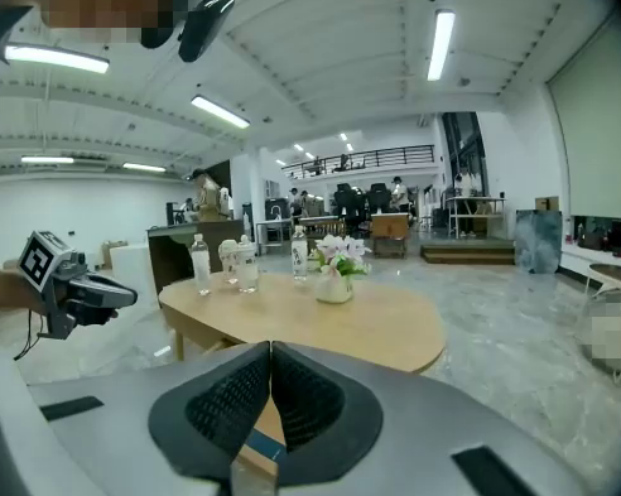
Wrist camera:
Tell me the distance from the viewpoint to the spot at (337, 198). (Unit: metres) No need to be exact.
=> 4.21
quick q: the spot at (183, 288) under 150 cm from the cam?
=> yep
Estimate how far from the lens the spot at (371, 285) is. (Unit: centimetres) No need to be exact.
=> 68
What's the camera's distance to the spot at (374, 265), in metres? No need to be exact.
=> 2.85
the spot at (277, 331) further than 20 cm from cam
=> yep
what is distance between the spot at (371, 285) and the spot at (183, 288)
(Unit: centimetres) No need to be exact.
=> 76
